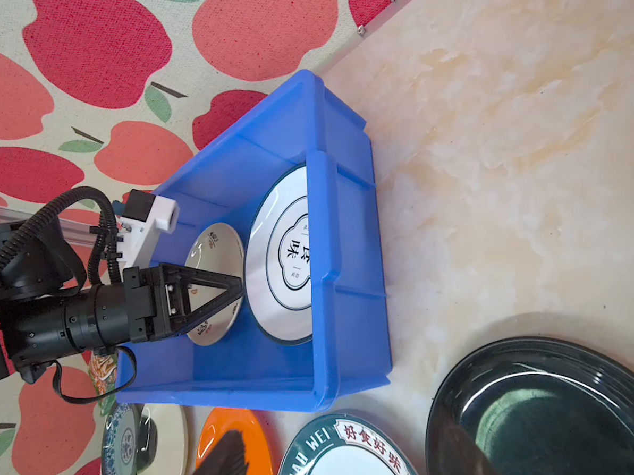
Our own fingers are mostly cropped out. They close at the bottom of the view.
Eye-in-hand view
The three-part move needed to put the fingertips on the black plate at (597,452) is 5.7 inches right, 4.0 inches down and 2.7 inches forward.
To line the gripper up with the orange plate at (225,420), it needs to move 5.2 inches left.
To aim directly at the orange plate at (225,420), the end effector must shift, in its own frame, down.
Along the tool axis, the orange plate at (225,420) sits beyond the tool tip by 8.9 inches.
